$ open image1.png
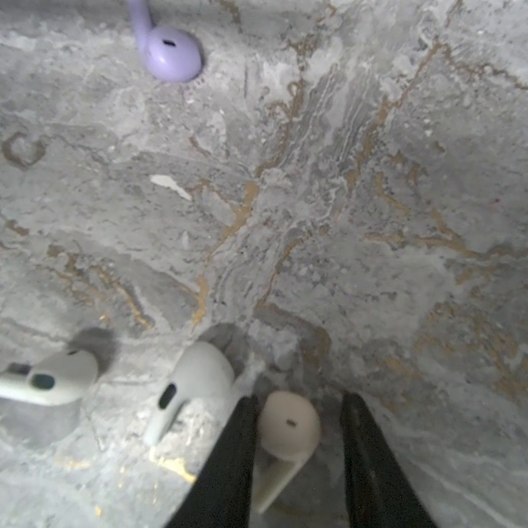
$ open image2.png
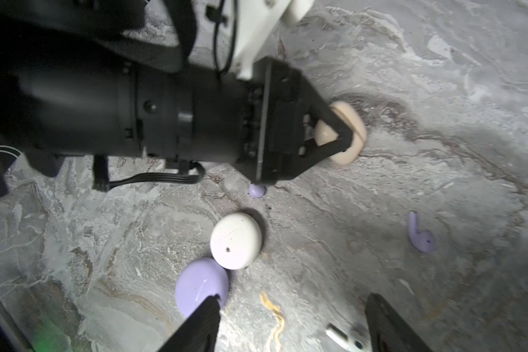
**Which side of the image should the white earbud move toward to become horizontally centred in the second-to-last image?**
right

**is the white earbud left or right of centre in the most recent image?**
right

